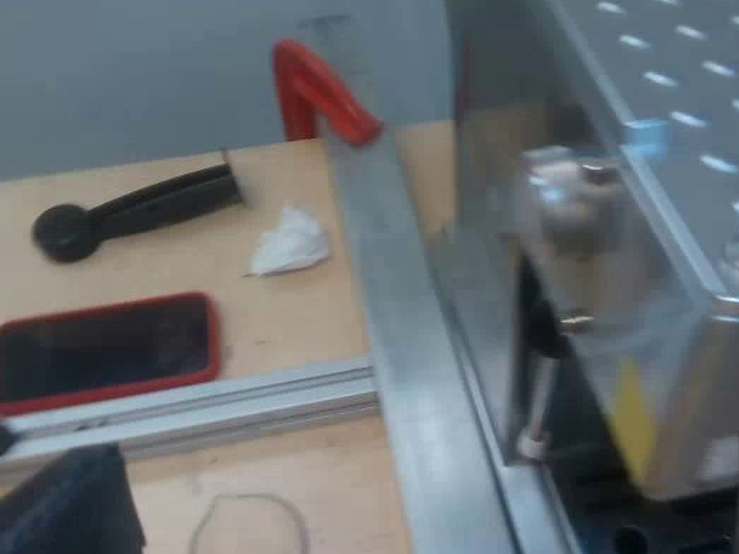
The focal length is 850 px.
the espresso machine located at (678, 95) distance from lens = 23 cm
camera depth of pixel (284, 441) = 54 cm
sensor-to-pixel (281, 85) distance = 70 cm
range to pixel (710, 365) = 21 cm
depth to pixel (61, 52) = 90 cm
